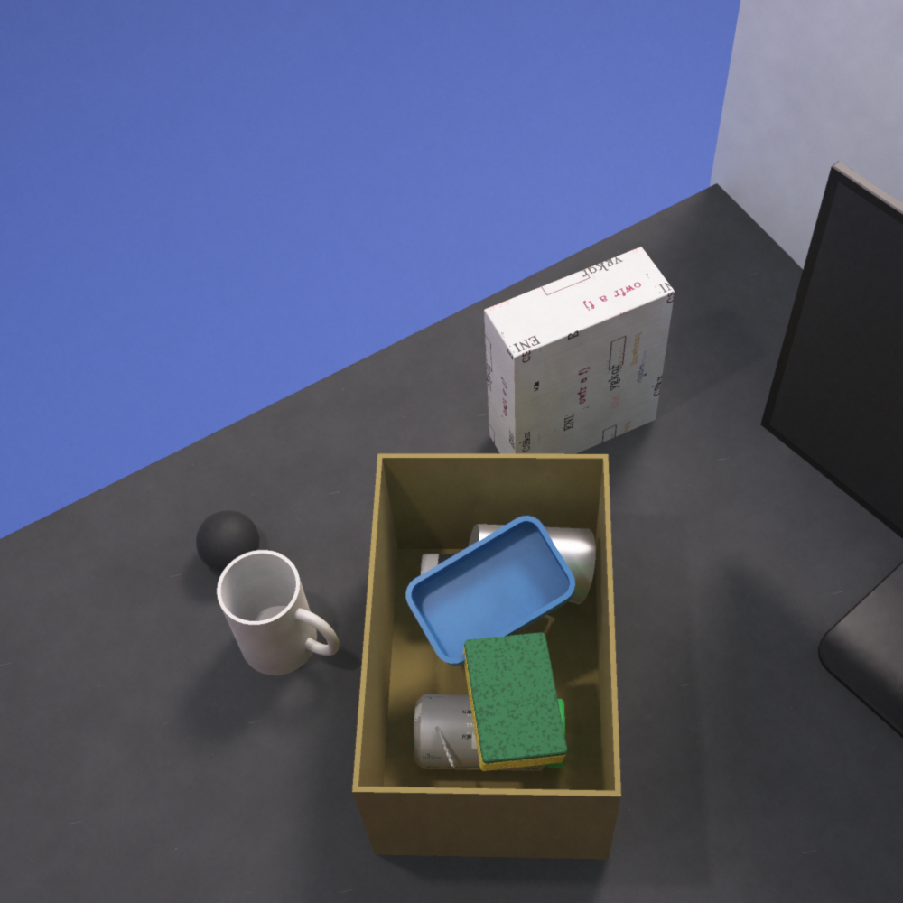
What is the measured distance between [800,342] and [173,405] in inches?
58.86

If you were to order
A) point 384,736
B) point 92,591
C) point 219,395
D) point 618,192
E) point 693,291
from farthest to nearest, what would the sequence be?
point 618,192 → point 219,395 → point 693,291 → point 92,591 → point 384,736

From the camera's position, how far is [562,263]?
4.783ft

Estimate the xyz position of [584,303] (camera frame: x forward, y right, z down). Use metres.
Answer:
(1.161, 0.119, -0.132)

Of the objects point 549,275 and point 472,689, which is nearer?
point 472,689

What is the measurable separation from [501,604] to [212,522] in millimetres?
303

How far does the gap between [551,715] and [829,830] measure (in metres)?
0.27

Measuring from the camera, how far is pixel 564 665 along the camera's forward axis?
1193mm

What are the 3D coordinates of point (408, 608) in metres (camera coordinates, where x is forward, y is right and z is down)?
(1.232, -0.041, 0.149)

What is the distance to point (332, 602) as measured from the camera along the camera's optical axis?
124.3cm

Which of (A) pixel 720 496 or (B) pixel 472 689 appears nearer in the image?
(B) pixel 472 689

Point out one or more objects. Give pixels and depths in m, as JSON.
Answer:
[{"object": "sponge", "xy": [514, 702], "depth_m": 1.045}, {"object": "tray", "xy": [491, 588], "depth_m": 1.112}]

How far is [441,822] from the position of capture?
1.03 metres

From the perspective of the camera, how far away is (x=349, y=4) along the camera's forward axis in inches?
114.09

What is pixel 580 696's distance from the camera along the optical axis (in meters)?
1.18

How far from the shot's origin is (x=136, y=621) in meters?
1.24

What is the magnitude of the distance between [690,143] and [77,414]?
1316 millimetres

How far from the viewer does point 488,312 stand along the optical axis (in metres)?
1.16
